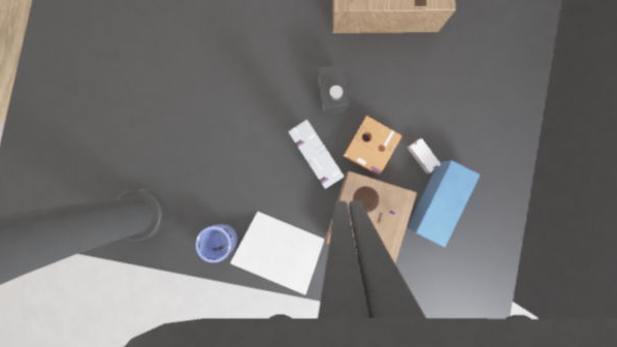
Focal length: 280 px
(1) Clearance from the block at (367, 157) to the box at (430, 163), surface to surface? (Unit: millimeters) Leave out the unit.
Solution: 23
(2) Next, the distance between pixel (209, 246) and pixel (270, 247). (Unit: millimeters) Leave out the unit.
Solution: 115
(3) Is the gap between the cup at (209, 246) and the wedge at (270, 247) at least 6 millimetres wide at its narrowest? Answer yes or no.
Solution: yes
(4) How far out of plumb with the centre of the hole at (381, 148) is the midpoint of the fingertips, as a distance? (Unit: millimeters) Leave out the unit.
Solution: 113
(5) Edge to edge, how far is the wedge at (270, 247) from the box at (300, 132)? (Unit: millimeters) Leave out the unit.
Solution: 88
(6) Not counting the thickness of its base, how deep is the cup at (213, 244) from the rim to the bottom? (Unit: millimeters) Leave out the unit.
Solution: 38
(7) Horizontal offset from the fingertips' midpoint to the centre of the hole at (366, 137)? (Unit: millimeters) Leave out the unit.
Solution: 108
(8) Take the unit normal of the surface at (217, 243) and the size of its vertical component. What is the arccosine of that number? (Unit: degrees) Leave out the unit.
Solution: 0
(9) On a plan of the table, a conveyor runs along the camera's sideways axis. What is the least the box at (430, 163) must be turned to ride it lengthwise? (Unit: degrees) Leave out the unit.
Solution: 54
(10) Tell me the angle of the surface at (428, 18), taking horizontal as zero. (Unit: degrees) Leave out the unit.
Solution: 90
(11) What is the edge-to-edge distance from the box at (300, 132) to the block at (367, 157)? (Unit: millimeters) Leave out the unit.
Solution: 28
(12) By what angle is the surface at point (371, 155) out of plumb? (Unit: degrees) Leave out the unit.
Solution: 90
